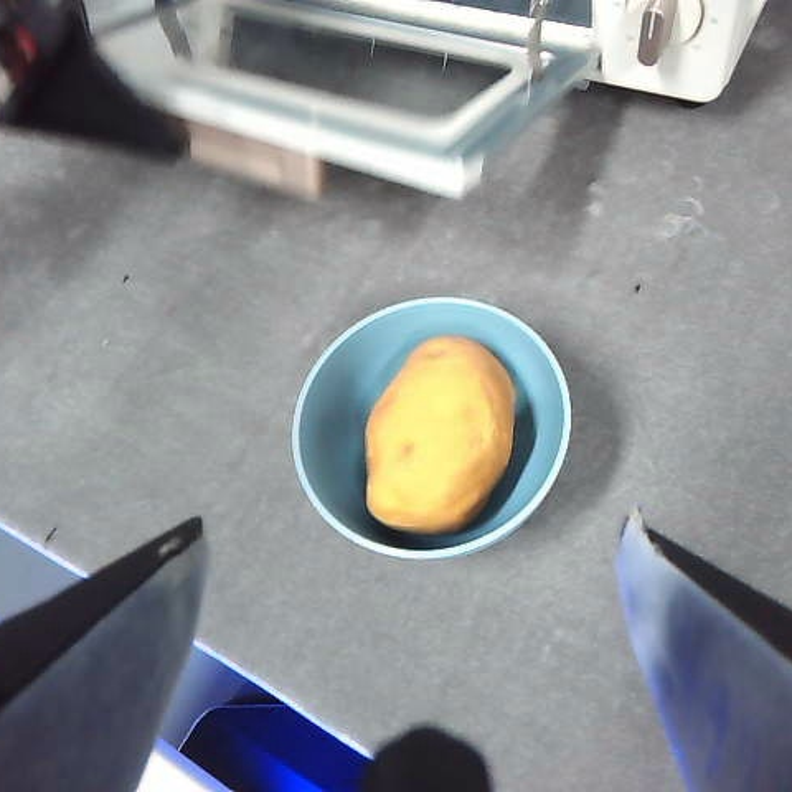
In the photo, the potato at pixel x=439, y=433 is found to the right of the gripper.
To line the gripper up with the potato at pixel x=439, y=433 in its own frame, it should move 11 millimeters to the right and 56 millimeters down.
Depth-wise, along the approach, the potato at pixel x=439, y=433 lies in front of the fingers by 169 millimeters.
